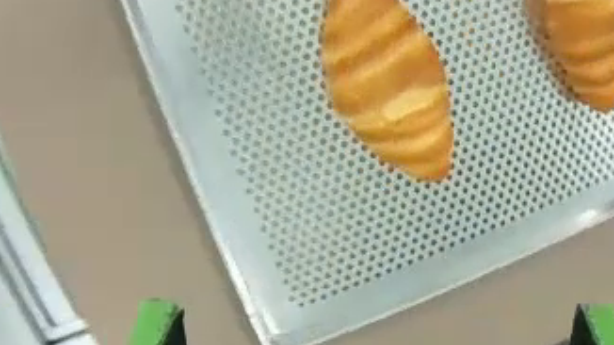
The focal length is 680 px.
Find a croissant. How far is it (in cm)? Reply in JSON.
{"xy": [385, 74], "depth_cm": 39.4}
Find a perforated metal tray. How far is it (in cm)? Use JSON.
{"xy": [334, 240], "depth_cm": 45.8}
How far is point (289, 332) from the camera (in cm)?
46.3
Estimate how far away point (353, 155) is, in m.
0.450
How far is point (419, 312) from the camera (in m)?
0.487
